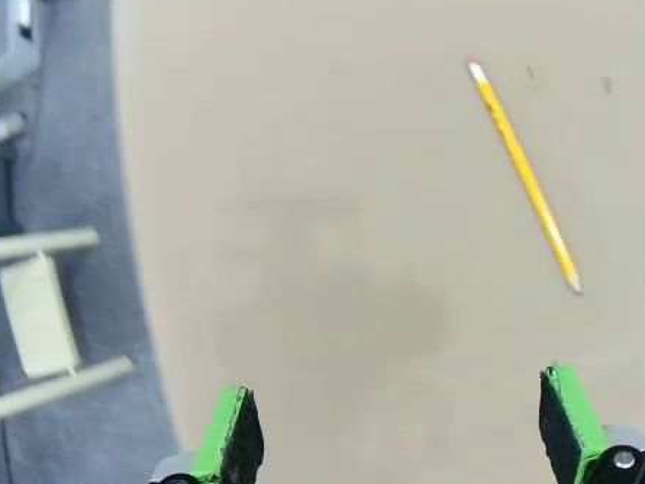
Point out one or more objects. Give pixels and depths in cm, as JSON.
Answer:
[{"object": "pencil", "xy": [523, 176], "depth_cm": 34.0}]

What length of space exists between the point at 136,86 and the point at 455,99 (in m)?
0.253

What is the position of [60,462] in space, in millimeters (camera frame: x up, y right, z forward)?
(-730, -897, 1510)

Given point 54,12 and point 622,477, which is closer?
point 622,477

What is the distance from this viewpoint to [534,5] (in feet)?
1.107

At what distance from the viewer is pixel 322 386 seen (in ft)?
1.238

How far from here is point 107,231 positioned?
55.40 inches

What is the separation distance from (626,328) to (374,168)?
0.217 meters

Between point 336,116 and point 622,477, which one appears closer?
point 622,477

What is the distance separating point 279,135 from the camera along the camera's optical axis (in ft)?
1.242

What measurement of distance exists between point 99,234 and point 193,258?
3.787ft

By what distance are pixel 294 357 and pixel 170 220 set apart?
14.1 cm

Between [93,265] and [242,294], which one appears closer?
[242,294]

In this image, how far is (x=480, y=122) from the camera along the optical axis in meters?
0.349

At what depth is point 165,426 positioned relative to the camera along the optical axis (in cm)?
139.9

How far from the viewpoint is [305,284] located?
37.8 cm

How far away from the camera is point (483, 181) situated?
350mm

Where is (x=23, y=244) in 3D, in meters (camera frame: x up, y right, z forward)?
(-0.004, -0.771, 1.206)
